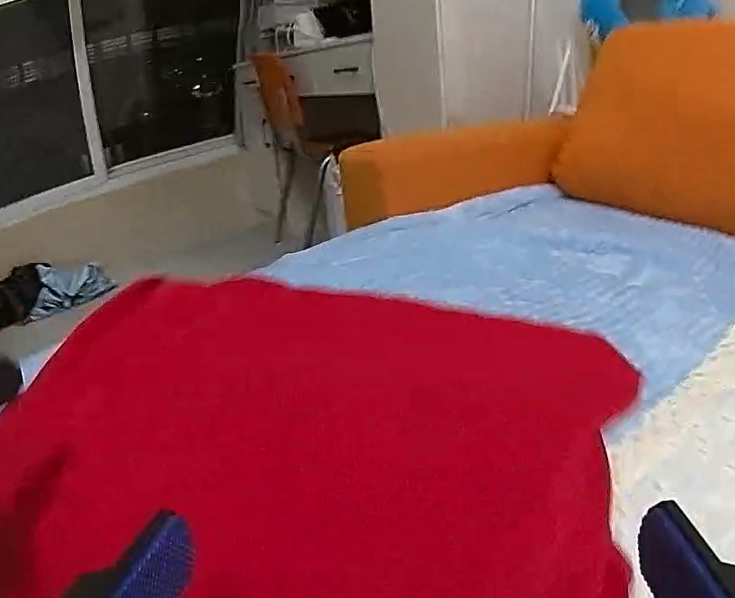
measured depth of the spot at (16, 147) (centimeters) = 200.6
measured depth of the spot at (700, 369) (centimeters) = 47.2
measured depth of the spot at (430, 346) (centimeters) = 26.7
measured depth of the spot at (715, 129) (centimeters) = 74.6
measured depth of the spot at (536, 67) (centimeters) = 129.8
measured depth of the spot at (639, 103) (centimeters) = 87.2
